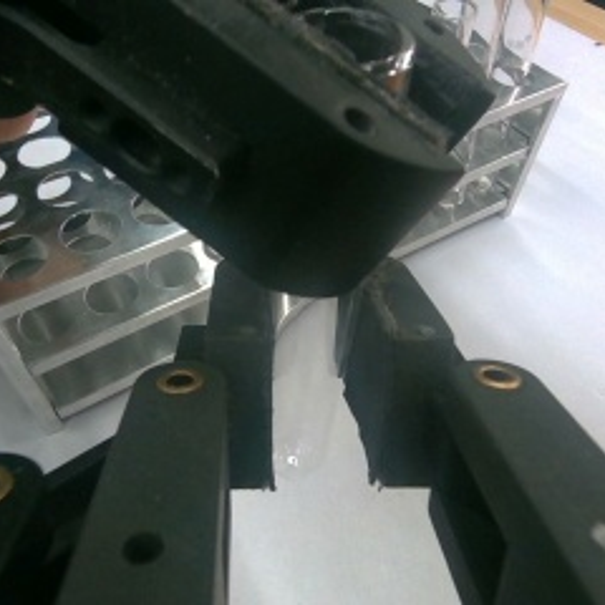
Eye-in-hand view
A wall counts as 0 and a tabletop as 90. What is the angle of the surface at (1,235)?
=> 87°
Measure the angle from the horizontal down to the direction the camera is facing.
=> 50°
